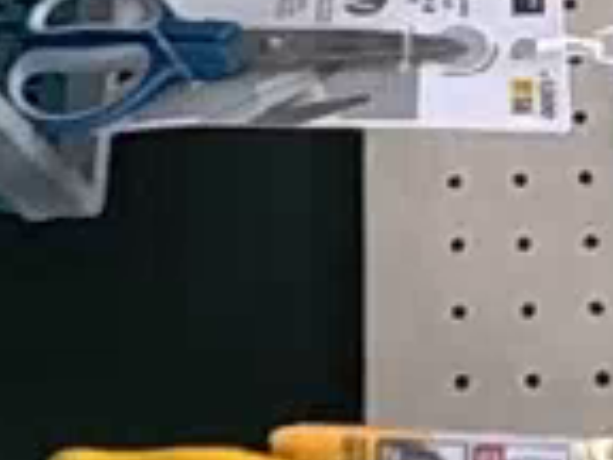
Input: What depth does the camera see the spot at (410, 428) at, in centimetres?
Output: About 38.1 cm.
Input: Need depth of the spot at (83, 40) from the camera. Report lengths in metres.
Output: Roughly 0.349 m.
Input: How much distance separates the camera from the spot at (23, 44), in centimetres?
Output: Its depth is about 35.4 cm.
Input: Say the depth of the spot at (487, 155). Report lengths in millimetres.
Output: 409 mm from the camera.
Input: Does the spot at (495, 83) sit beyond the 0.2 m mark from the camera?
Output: yes
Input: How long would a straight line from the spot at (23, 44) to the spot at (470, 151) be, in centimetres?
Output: The distance is about 19.2 cm.
